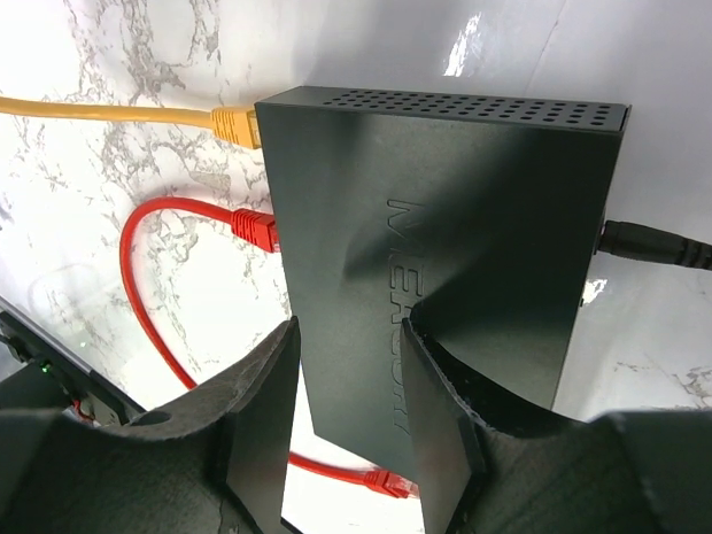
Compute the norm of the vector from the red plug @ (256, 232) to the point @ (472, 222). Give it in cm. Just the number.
9.4

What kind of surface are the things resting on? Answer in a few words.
A white, marble-patterned surface

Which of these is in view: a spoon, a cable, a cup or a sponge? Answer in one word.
Cable

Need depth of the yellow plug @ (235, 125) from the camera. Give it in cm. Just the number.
15.8

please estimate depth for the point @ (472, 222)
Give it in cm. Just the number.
11.7

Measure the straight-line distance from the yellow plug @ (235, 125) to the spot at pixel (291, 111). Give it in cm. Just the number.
3.7

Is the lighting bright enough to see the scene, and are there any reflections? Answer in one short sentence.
The scene is brightly lit, with some glare reflecting off the shiny surface.

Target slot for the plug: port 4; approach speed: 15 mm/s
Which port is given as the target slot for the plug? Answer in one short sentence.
The target slot for the plug is port 4.

